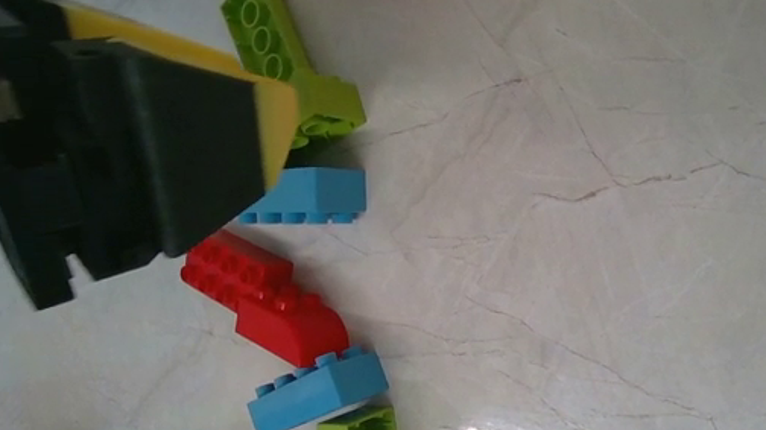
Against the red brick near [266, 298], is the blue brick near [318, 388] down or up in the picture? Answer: down
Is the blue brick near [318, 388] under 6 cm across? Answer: Yep.
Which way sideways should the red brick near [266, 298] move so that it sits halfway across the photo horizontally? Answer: right
